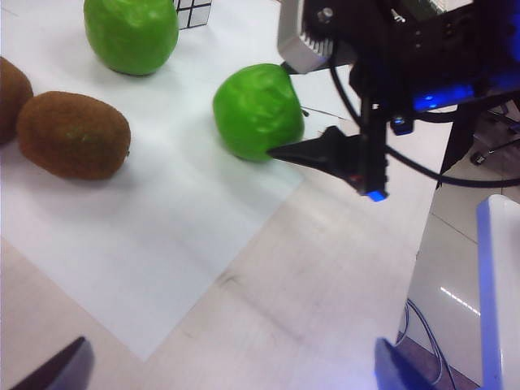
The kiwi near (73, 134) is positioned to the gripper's left.
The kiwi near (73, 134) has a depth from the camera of 23.8 centimeters.
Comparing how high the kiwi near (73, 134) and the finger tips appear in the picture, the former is higher.
